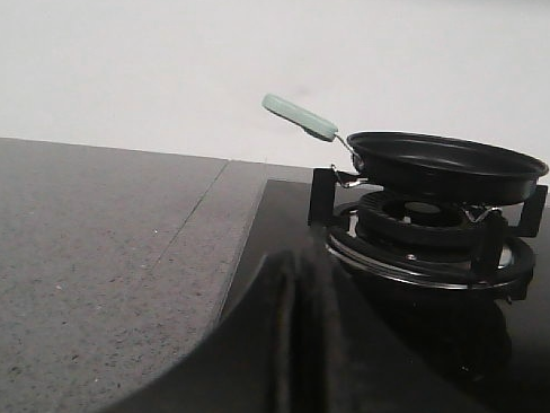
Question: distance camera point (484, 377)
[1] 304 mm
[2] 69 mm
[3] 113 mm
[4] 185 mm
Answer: 1

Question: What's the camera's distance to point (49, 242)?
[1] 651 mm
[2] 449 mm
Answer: 2

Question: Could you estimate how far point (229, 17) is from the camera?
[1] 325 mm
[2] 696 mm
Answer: 2

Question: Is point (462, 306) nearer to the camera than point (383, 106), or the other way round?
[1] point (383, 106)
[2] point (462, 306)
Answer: 2

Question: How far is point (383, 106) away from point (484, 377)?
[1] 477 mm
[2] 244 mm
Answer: 1

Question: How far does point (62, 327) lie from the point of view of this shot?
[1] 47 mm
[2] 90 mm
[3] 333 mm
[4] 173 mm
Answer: 3

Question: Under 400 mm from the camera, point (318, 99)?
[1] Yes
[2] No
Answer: 2

